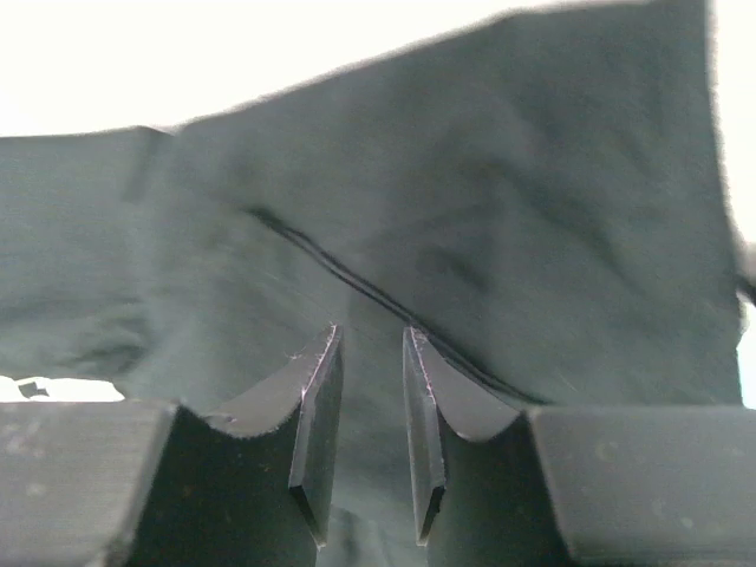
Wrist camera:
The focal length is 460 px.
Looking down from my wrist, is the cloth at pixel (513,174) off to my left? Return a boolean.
false

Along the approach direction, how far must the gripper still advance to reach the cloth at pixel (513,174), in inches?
1.4 in

